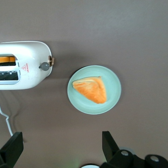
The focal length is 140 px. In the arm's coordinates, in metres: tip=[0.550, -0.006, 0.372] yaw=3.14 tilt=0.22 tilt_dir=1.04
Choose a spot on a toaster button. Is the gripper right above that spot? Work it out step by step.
Toaster button: at (44, 66)
Going straight down, the gripper lands at: (81, 66)
Offset right in the image: about -0.092 m
Offset up in the image: about 0.031 m
Image right, in the arm's axes = (cos(yaw), sin(yaw)) = (cos(3.14), sin(3.14)) = (-1.000, 0.002)
Image up, in the arm's axes = (-sin(yaw), cos(yaw)) = (-0.002, -1.000)
Move = offset right * image right + offset up * image up = -0.092 * (-1.000, 0.002) + 0.031 * (-0.002, -1.000) = (0.092, -0.031) m
Target = tip + move = (0.550, -0.006) + (0.092, -0.031) = (0.642, -0.037) m
Distance to move = sqrt(0.092^2 + (-0.031)^2) = 0.097 m
Lined up (within 0.02 m)? 0.097 >= 0.02, so no
